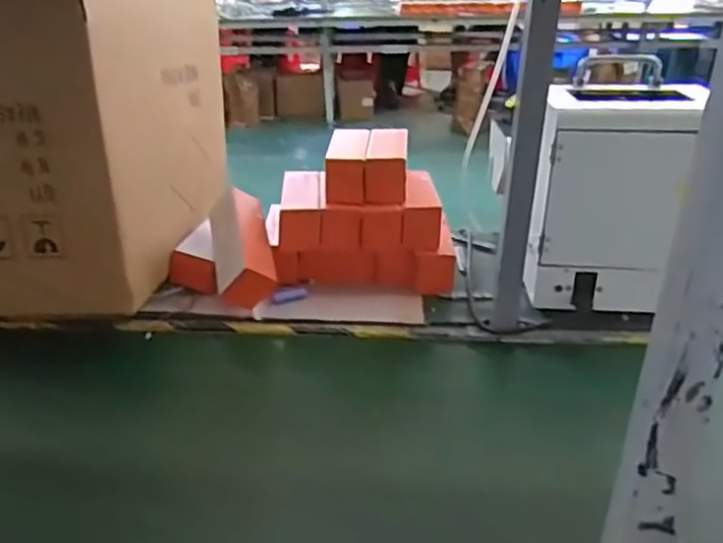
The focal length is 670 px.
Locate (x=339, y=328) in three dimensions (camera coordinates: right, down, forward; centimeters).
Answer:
(-3.0, 7.5, 89.4)

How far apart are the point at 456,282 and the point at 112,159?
523 mm

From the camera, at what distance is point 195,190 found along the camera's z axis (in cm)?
110.6

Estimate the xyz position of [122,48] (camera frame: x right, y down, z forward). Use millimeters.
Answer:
(-292, -272, 802)

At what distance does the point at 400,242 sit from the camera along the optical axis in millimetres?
959

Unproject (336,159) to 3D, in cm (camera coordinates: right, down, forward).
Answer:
(-3.5, -15.7, 94.1)

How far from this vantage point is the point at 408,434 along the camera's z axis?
0.910m

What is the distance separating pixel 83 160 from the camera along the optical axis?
774 mm

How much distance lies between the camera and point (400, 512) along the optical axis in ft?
2.931

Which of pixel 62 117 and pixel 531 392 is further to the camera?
pixel 531 392

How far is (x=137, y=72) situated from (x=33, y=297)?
316mm

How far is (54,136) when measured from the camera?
76.1 cm

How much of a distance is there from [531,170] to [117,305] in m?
0.523

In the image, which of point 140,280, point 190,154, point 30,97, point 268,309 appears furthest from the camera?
point 190,154

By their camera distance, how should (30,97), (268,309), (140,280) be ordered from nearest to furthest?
(30,97) → (140,280) → (268,309)

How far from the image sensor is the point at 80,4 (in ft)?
2.324

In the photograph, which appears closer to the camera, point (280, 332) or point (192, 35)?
point (280, 332)

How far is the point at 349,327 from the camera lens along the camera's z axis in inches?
35.33

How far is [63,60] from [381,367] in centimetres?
54.8

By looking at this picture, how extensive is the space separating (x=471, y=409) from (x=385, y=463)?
136 millimetres

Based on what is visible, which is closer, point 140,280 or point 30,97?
point 30,97

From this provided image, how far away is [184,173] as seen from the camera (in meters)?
1.032

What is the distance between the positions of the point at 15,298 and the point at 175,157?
1.027ft
